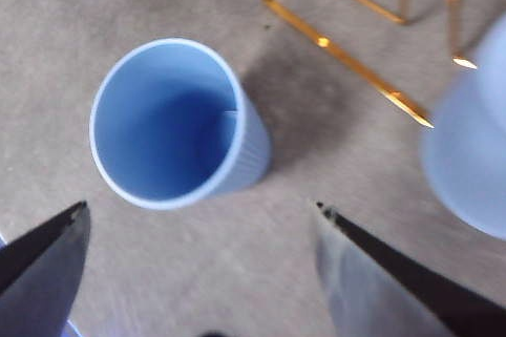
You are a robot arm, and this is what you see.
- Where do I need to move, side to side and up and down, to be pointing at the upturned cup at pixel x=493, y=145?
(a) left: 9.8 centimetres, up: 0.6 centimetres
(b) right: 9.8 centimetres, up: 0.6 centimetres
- (b)
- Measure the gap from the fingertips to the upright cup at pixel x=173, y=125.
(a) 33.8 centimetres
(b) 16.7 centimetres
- (b)
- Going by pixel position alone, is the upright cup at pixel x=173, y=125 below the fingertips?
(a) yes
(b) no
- (b)
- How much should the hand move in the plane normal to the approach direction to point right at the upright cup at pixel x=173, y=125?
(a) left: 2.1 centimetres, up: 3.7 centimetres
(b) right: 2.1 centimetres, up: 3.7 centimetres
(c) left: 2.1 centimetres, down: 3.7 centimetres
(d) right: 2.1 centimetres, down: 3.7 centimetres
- (c)
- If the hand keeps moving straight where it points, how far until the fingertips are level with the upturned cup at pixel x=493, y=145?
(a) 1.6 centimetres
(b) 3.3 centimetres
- (b)
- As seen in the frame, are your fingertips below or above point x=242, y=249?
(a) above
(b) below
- (a)
